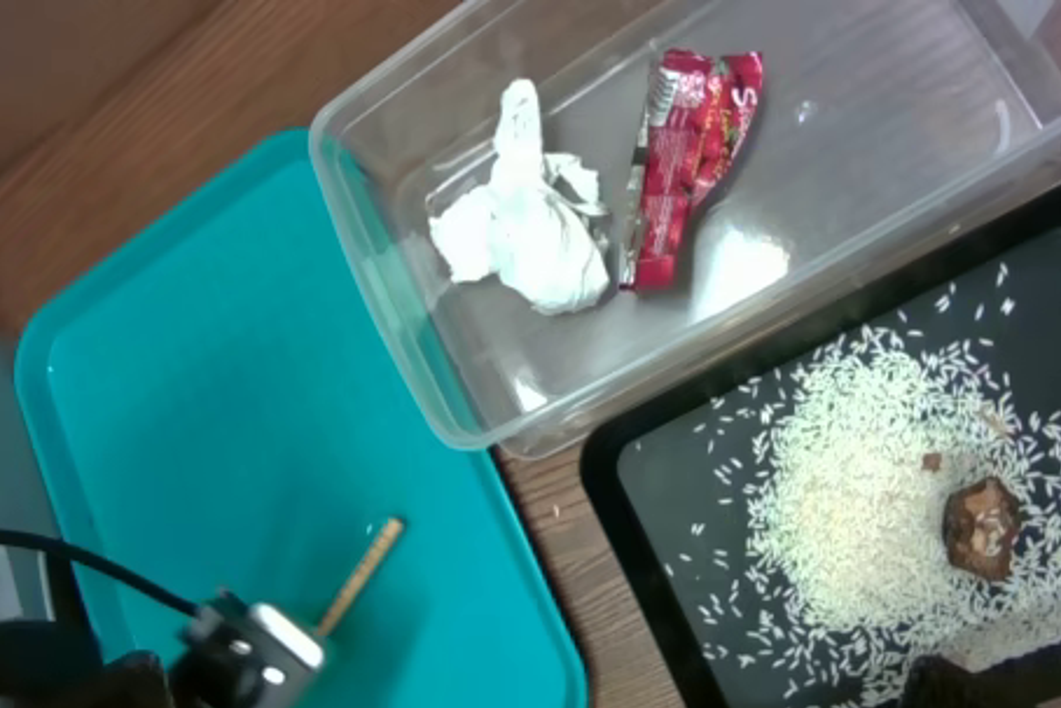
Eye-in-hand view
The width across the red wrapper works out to 44 millimeters.
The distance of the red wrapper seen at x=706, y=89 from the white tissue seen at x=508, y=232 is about 122 millimeters.
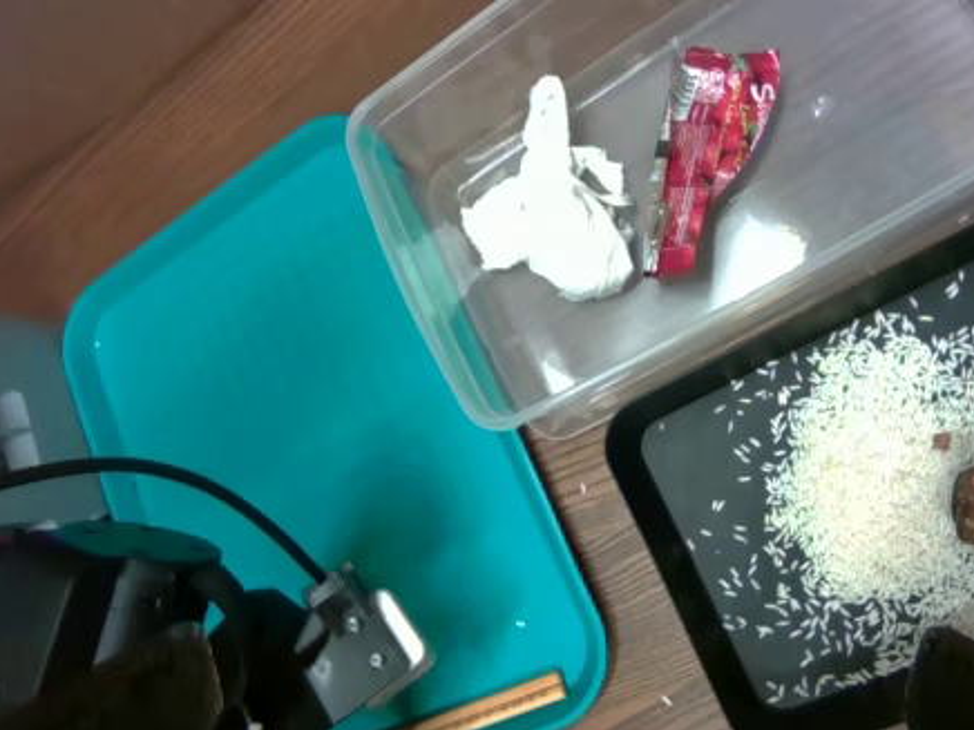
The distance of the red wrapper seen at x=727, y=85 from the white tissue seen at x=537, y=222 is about 122 millimeters.
